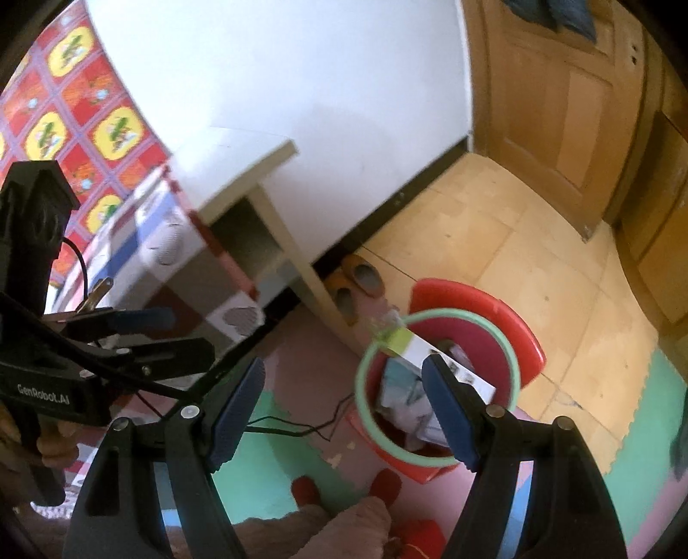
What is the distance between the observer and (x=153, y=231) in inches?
10.01

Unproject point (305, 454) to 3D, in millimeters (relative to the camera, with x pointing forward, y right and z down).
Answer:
(762, -134, 561)

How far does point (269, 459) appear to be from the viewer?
776mm

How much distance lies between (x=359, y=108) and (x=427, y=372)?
2.954 feet

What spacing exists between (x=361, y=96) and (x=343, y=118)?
0.11 meters

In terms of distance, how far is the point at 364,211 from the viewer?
1062 mm

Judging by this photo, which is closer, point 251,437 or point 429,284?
point 429,284

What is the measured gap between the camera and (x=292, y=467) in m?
0.74

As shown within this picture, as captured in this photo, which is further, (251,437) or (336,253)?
(336,253)

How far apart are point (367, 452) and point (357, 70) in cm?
122.1

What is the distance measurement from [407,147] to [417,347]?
0.97 meters

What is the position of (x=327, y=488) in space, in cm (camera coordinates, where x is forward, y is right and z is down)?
(68.2, -5.5, 64.9)

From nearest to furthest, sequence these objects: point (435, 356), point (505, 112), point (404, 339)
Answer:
point (435, 356) → point (404, 339) → point (505, 112)

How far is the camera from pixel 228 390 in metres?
0.09

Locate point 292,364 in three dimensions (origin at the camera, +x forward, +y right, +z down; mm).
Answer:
(948, -196, 282)

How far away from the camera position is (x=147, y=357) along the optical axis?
0.279 feet

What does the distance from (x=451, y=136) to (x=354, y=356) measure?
3.940 feet

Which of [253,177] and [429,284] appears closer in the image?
[253,177]

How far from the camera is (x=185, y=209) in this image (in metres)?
0.25

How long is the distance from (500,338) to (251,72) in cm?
78.0

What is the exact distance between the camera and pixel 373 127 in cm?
82.7

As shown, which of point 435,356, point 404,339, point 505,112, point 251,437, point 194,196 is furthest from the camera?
point 505,112

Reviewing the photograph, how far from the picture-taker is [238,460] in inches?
31.20

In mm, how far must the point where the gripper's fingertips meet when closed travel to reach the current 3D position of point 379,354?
301

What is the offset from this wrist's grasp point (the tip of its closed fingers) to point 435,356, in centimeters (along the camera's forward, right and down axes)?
(-2.3, 3.8, -0.7)

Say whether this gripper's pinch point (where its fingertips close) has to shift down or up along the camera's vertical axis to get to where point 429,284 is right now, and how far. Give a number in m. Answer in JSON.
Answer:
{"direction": "up", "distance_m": 0.044}

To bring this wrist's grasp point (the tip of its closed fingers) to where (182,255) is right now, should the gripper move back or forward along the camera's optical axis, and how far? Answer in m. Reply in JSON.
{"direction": "forward", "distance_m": 0.124}
